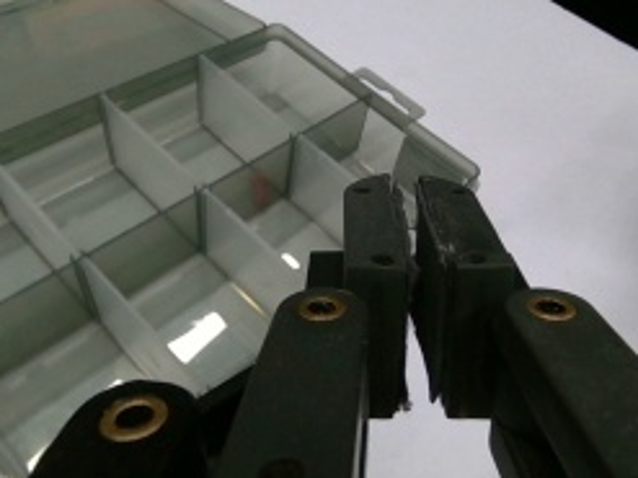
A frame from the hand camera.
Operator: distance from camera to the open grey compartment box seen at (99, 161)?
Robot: 26.2 centimeters.
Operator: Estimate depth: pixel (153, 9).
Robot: 32.9 centimeters.
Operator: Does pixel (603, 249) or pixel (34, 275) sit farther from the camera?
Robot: Pixel (603, 249).
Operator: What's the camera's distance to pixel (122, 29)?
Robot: 31.6 centimeters.
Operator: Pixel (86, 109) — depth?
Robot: 23.7 centimeters.
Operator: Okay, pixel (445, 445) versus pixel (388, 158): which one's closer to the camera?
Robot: Pixel (445, 445).
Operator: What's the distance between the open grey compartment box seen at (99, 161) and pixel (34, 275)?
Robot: 6.2 centimeters.
